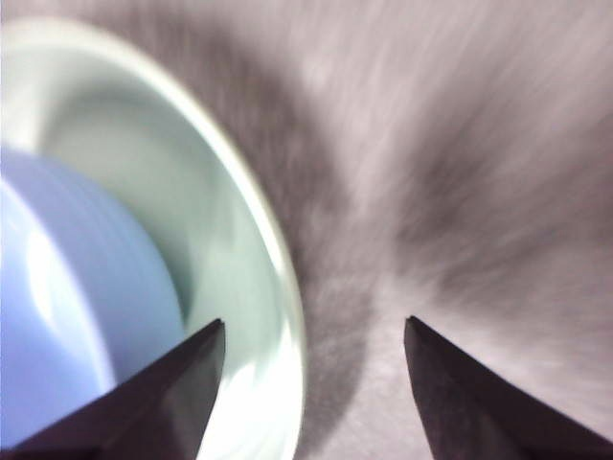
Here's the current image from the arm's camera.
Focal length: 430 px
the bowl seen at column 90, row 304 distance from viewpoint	4.3 in
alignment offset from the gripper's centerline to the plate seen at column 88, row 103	left 3.5 in, up 2.2 in
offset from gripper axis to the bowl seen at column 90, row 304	left 2.2 in, up 0.6 in
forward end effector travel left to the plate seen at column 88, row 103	2.8 in
